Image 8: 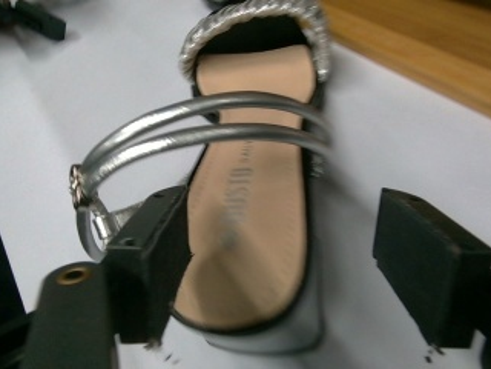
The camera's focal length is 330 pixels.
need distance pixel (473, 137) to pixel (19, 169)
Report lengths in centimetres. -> 28.9
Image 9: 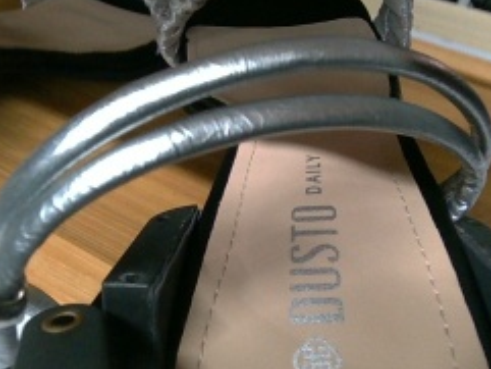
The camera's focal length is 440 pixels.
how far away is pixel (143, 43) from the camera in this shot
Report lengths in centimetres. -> 23.9
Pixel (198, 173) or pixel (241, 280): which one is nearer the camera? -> pixel (241, 280)
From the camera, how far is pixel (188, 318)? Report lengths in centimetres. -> 7.6
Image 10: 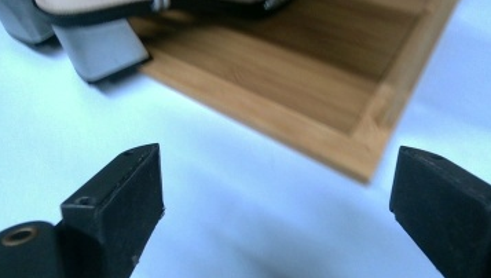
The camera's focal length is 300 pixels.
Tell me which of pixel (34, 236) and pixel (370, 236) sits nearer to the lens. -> pixel (34, 236)
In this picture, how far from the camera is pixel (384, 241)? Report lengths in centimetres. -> 15.0
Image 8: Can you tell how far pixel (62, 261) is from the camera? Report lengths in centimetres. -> 18.7
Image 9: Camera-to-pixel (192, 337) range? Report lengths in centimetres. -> 7.3
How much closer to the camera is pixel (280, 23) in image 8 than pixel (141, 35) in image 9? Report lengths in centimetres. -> 4.5
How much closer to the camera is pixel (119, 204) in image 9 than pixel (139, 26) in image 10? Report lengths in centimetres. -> 7.3
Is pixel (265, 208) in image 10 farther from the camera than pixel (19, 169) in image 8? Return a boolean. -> False
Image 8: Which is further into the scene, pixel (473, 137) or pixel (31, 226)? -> pixel (31, 226)
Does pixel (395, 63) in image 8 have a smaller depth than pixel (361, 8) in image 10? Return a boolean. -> True
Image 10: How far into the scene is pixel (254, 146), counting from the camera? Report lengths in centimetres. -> 18.5
